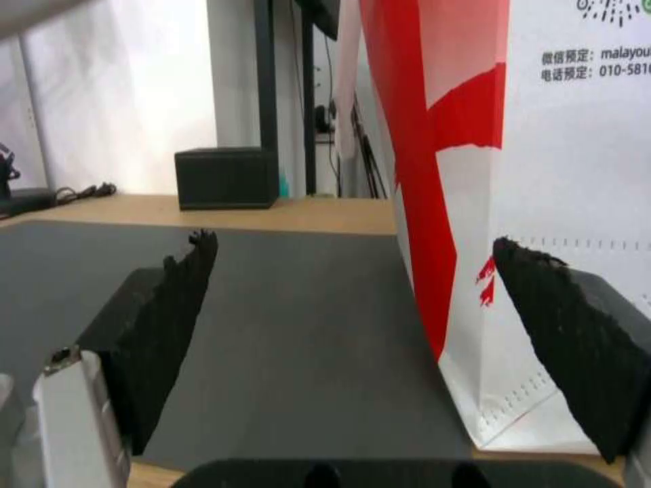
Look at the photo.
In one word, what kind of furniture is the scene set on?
Table
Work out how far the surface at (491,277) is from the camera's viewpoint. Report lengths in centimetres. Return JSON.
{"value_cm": 19.0}
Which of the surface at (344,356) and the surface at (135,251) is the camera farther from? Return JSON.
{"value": "surface at (135,251)"}
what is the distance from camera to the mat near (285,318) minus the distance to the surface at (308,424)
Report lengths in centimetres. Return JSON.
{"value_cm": 12.4}
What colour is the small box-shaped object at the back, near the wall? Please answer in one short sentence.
The box-shaped object is black.
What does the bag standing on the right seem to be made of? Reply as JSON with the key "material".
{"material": "paper"}
